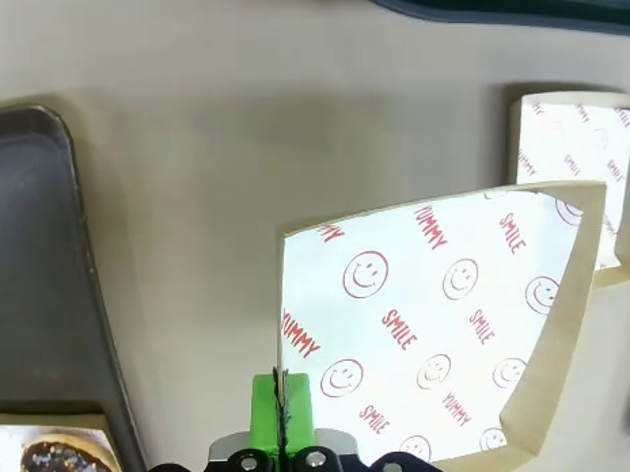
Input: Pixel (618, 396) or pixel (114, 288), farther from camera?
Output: Pixel (618, 396)
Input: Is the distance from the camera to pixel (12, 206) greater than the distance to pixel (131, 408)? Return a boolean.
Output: False
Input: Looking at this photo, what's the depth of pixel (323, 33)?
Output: 28.3 cm
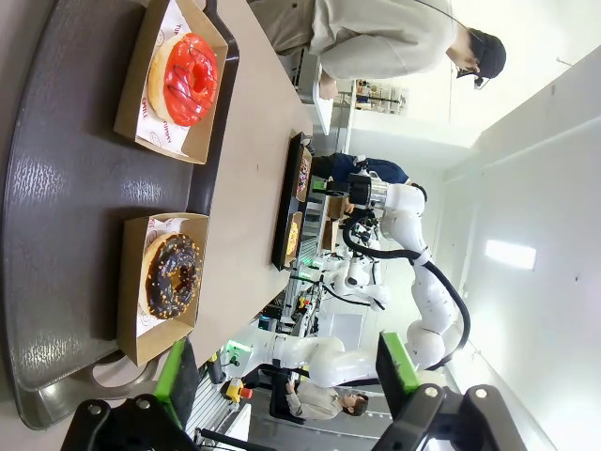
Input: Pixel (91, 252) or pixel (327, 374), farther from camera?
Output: Pixel (327, 374)
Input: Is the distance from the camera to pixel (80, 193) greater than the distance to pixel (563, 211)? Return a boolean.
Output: False
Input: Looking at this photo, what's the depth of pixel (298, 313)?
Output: 274.1 cm
